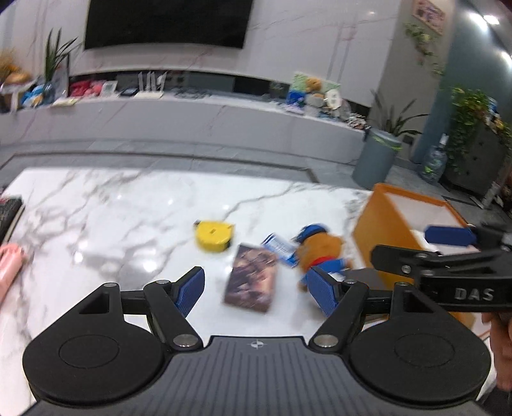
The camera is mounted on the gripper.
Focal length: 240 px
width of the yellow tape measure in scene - 5.4cm
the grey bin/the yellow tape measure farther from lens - the grey bin
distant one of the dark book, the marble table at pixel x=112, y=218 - the marble table
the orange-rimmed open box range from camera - 33.6cm
